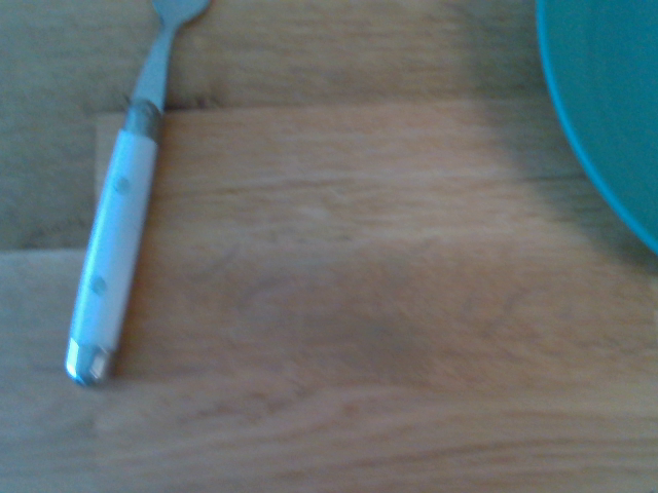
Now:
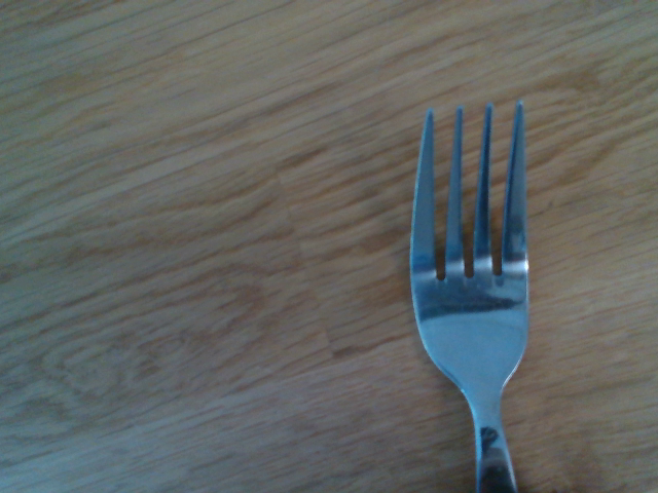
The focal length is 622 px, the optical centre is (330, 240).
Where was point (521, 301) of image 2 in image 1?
out of view
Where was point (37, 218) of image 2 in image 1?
out of view
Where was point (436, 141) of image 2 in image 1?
out of view
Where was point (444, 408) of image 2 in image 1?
[154, 33]
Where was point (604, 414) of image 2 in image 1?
[241, 60]
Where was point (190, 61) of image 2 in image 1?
out of view
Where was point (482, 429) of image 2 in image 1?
[167, 45]
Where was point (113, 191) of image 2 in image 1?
out of view
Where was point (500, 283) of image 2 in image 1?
out of view
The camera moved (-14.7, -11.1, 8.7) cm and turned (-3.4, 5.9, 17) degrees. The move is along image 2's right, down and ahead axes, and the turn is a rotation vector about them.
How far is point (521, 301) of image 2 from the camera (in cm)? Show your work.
Same point in image 1: out of view, so can't triangulate
Estimated depth ~ 15.2 cm
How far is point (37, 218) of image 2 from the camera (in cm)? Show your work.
Same point in image 1: out of view, so can't triangulate
Estimated depth ~ 15.9 cm
